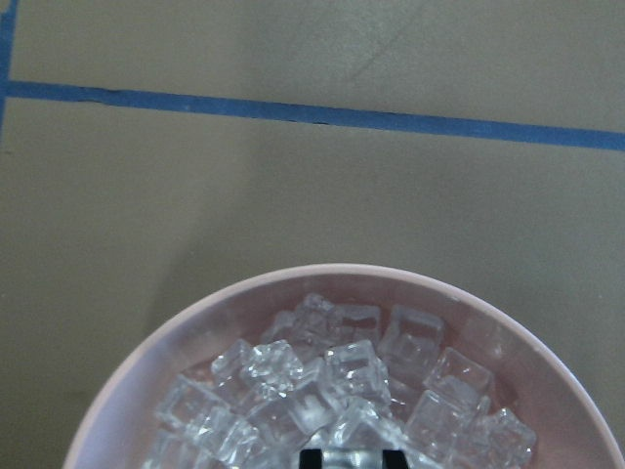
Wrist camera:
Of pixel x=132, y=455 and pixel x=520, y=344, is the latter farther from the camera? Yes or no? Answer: No.
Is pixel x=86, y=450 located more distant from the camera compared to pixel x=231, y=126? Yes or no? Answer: No.
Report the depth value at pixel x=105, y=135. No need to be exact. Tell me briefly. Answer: Pixel x=105, y=135 sits 26 centimeters from the camera.
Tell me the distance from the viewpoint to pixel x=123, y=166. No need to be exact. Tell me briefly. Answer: The z-distance from the camera to pixel x=123, y=166 is 26 centimeters.
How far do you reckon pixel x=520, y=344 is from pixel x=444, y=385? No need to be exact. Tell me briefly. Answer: A string stretched from pixel x=520, y=344 to pixel x=444, y=385 would measure 5 centimeters.
